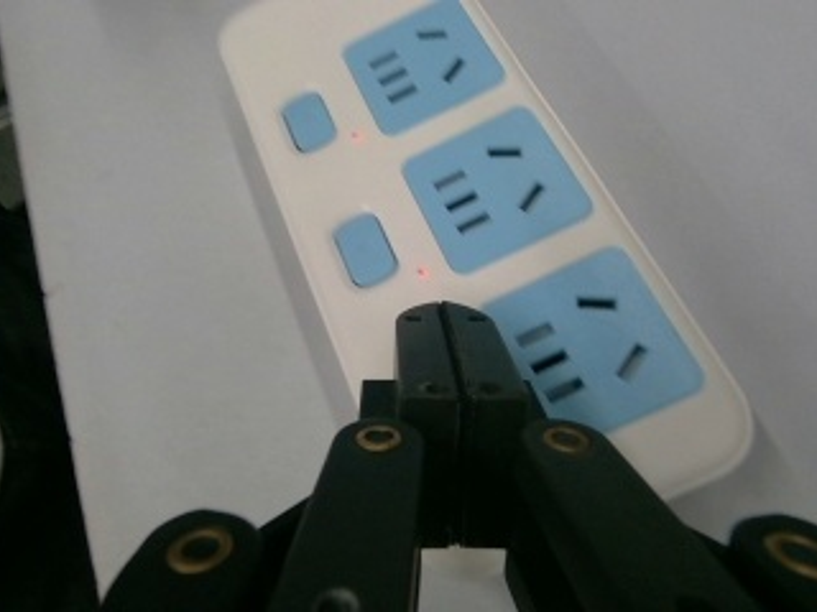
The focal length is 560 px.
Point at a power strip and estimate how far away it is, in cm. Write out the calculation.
Pixel: (445, 202)
Edges: (330, 344), (591, 169)
Size in pixels = √((591 - 330)² + (344 - 169)²) = 314 px
Real size ≈ 7.1 cm
Distance = focal length · real size / size in pixels = 560 · 7.1 / 314 = 12.7 cm
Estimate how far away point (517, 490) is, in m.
0.07
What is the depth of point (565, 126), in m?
0.16
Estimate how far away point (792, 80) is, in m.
0.15
